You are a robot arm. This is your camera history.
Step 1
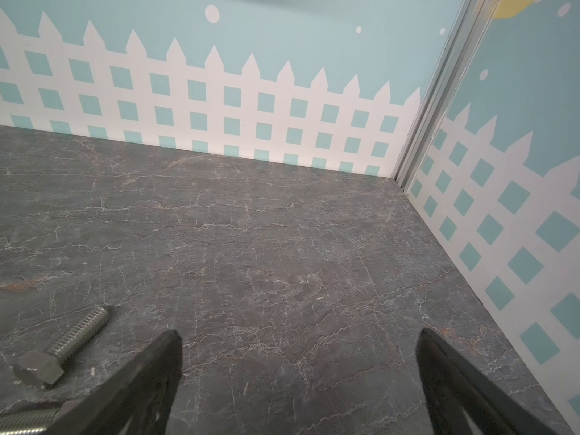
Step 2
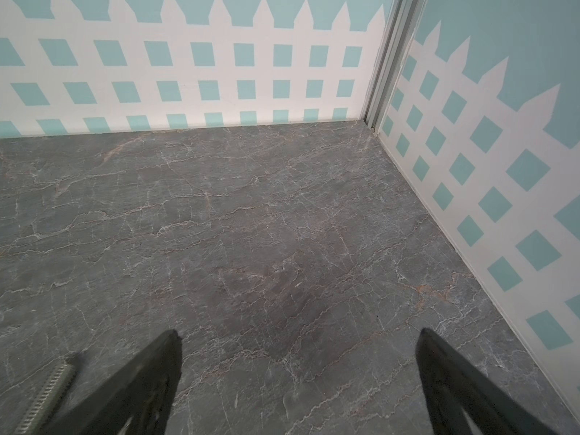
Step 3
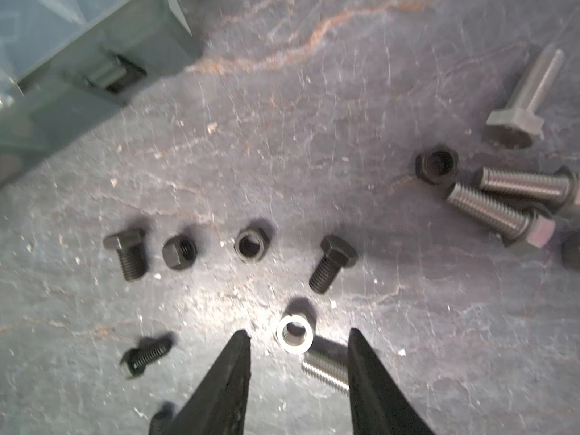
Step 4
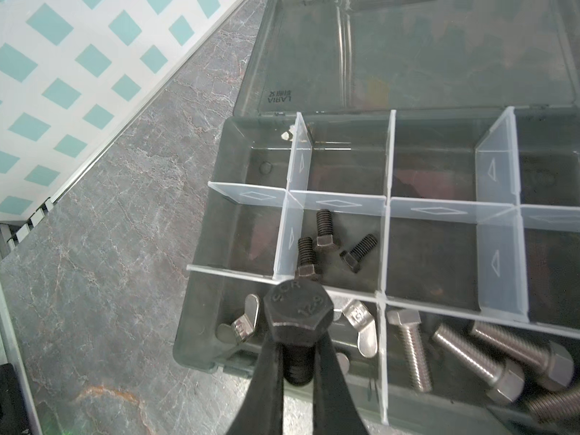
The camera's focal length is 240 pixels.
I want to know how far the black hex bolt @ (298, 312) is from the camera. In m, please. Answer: 0.083 metres
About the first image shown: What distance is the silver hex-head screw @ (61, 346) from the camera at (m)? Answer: 0.179 metres
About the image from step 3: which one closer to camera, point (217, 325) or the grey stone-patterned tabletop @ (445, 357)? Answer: the grey stone-patterned tabletop @ (445, 357)
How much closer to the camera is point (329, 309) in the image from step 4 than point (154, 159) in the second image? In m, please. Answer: 0.260 metres
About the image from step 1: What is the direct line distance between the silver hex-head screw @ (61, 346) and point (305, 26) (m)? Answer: 0.456 metres
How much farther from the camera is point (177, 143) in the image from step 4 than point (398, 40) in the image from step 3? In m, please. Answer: 0.156 metres
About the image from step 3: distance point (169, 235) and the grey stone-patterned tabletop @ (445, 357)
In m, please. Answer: 0.207 metres
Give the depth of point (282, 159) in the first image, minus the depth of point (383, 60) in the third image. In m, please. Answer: 0.350 metres
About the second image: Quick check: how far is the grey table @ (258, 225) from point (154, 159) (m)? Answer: 0.181 metres
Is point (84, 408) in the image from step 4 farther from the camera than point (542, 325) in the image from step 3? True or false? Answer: true
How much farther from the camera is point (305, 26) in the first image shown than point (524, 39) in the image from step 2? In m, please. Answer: 0.150 metres
